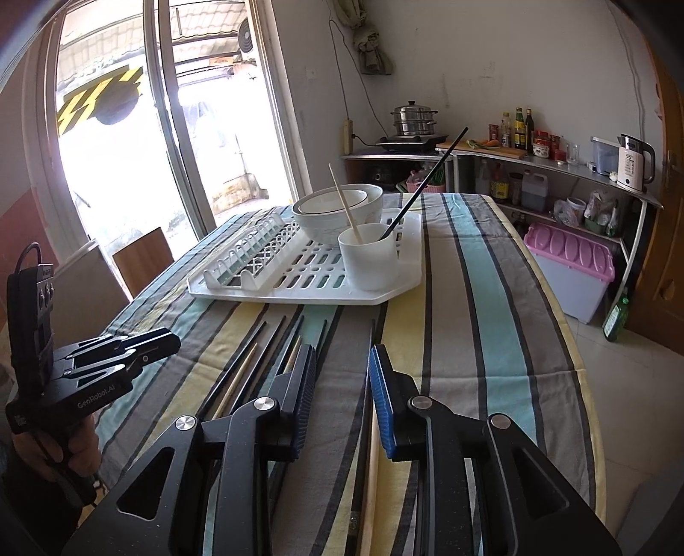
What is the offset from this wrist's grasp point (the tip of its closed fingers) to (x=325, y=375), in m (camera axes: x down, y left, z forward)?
(0.047, 0.015, 0.111)

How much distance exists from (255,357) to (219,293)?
0.149 metres

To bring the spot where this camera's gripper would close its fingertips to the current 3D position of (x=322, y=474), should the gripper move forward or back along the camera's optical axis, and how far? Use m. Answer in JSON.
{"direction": "forward", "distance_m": 0.031}

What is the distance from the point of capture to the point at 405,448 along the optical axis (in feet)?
0.212

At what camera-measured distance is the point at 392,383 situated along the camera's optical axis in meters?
0.090

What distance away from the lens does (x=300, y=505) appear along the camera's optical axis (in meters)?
0.140

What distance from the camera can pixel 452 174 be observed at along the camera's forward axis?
3.831 feet

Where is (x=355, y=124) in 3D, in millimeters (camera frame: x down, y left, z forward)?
(-1080, -100, 1513)

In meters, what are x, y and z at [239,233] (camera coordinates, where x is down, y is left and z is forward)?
(-0.133, 0.251, 0.617)

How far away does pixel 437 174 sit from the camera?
1.271m

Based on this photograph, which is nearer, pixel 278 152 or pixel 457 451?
pixel 457 451

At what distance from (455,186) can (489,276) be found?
1.099 metres

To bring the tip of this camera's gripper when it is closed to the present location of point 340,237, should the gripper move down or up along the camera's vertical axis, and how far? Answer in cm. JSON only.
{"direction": "up", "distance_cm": 9.8}

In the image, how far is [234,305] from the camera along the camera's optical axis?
1.184ft

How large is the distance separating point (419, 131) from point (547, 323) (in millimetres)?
1425

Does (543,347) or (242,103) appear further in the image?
(242,103)

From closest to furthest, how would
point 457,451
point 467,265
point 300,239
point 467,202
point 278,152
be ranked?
point 457,451, point 467,265, point 300,239, point 467,202, point 278,152

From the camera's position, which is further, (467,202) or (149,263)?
(149,263)

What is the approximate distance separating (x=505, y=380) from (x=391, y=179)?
1.563m

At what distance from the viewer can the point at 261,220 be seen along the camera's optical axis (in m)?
0.660

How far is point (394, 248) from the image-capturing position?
30.2 cm

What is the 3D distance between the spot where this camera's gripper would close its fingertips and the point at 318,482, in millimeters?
113

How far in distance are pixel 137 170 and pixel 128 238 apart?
34.3 cm

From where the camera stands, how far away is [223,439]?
6.4cm

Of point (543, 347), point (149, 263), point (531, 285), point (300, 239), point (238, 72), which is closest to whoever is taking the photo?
point (543, 347)

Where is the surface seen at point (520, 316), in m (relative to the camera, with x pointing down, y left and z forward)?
(0.033, -0.202, 0.244)

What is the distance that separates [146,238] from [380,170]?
142.0 cm
